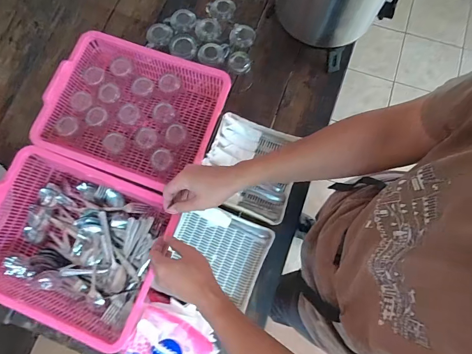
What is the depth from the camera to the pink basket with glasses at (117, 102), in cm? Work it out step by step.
Edges: (50, 80), (210, 139)
True size across the view ≈ 41.7 cm
Size in the image = √((210 - 50)² + (139 - 80)²) = 171 px
Focal length ≈ 310 px
Distance from the camera = focal length × true size / size in the image = 310 × 41.7 / 171 = 75.6 cm
